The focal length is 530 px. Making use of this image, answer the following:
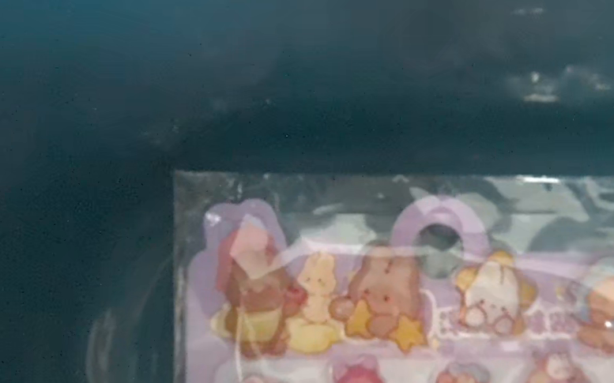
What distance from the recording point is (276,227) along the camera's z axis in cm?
10.3

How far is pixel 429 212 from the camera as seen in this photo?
99 mm

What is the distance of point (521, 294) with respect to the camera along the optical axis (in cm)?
9.4

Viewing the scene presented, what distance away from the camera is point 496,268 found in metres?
0.10

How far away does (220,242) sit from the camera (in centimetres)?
10.4

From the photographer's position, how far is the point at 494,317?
0.09m
